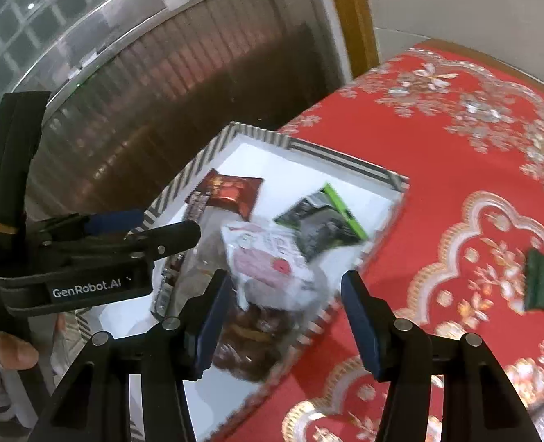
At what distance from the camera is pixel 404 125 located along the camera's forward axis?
24.9 centimetres

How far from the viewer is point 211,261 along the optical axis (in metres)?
0.208

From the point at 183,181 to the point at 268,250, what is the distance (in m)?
0.169

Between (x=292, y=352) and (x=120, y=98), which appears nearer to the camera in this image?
(x=292, y=352)

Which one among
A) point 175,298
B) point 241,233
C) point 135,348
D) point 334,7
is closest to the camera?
point 135,348

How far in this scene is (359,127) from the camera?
27.2cm

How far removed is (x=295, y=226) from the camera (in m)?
0.192

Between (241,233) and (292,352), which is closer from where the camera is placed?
(292,352)

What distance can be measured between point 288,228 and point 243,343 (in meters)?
0.098

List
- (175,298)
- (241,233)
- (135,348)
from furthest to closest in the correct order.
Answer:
(175,298) → (241,233) → (135,348)

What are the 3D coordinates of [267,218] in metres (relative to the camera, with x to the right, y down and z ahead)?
(-0.004, -0.002, 0.245)

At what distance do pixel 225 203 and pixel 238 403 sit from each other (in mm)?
184

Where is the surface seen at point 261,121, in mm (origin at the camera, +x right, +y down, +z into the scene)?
(-26, -221, 533)

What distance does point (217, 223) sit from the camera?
0.241 metres

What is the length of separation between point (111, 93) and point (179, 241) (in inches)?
13.94

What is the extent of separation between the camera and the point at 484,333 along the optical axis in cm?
12.1

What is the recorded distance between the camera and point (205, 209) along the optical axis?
0.245 metres

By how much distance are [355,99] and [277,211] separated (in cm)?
19.9

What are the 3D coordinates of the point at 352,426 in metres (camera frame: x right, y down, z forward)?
(0.054, 0.146, 0.127)

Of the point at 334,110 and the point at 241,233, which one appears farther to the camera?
the point at 334,110

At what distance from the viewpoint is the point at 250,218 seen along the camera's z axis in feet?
0.829

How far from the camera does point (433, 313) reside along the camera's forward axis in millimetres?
148

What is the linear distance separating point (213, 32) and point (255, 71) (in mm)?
125
